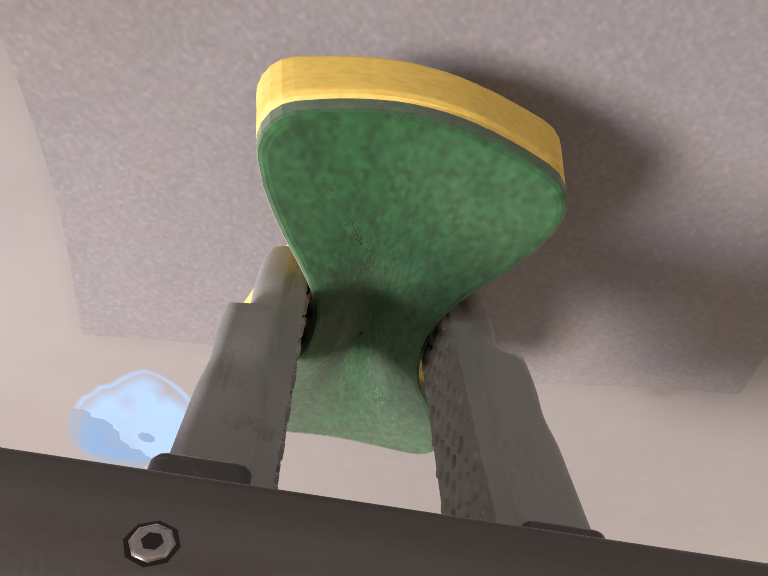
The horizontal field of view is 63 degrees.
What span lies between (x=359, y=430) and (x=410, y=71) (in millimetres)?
95

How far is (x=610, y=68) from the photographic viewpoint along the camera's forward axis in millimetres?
167

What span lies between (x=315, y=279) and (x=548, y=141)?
0.06 meters

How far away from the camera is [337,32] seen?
0.16 meters

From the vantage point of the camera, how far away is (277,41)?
166mm

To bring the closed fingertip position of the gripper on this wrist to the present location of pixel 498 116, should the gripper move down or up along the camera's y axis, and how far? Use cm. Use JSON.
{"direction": "up", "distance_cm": 3.7}

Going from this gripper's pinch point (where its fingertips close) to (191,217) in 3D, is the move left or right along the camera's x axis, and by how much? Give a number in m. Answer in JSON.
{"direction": "left", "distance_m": 0.059}

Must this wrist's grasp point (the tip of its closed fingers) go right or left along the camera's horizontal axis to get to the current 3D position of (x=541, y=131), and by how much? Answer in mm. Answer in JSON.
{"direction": "right", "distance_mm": 36}

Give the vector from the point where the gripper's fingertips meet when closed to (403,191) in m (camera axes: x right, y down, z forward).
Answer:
(0.007, -0.021, -0.032)

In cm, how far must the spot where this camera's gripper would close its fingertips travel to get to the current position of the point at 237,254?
7.9

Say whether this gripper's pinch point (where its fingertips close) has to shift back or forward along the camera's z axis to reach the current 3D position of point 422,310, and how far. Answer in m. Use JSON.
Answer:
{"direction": "back", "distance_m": 0.018}

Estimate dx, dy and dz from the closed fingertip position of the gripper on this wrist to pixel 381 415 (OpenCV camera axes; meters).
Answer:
(0.003, 0.031, 0.013)

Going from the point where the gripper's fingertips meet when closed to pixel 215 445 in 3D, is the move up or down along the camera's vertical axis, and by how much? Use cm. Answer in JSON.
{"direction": "down", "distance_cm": 1.8}

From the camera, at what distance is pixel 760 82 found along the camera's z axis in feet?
0.55

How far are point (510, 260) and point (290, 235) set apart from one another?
1.70 inches

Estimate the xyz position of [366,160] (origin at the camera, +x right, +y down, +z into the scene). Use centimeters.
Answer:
(-0.3, -2.3, 11.5)

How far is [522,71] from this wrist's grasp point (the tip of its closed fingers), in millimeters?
75

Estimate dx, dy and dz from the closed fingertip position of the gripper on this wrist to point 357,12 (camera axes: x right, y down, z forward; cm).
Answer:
(-0.3, -7.3, 0.8)

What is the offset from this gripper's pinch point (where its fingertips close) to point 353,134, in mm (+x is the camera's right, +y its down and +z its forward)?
(-2, -30, -41)

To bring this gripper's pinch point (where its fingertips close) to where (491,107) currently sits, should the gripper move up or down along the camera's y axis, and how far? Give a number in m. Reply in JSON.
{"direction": "up", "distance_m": 0.039}
